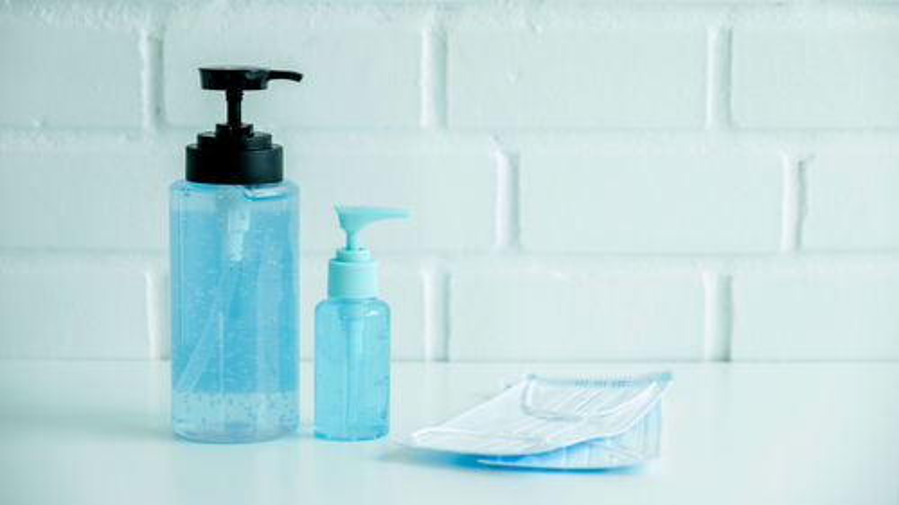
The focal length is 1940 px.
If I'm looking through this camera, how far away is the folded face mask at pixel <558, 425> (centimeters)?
The depth is 119.3 cm.

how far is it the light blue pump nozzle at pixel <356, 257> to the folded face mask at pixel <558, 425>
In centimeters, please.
I'd say 16.3 cm.

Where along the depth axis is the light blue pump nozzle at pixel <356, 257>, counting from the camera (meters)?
The light blue pump nozzle at pixel <356, 257> sits about 1.163 m away.

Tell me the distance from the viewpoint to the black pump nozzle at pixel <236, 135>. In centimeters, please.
It's 115.4 cm away.

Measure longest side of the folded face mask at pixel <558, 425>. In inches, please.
Around 6.2 in, longest side.

